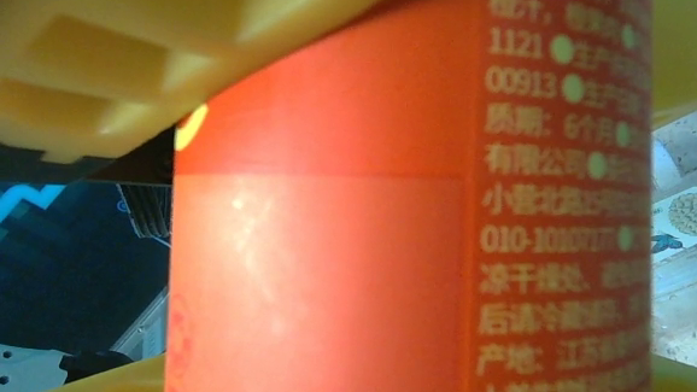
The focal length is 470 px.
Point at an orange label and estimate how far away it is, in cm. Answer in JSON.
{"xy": [398, 247], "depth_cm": 4.2}
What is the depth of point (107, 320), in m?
0.699
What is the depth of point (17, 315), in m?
0.640
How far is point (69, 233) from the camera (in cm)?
62.3
